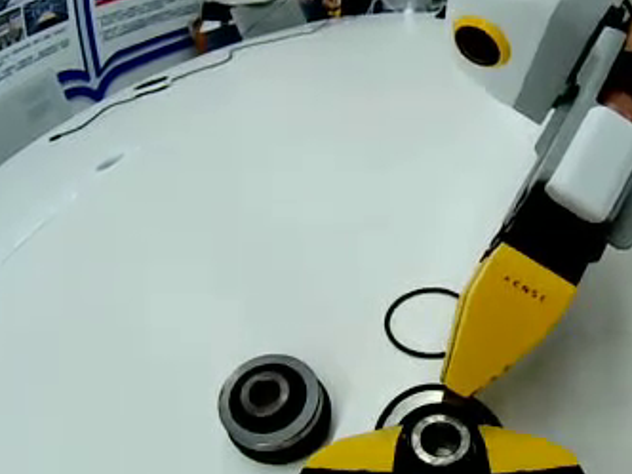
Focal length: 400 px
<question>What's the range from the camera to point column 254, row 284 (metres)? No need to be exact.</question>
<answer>0.23 m.</answer>
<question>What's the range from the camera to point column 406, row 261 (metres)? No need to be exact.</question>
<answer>0.22 m.</answer>
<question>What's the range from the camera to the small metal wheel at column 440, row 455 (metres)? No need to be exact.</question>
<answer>0.11 m.</answer>
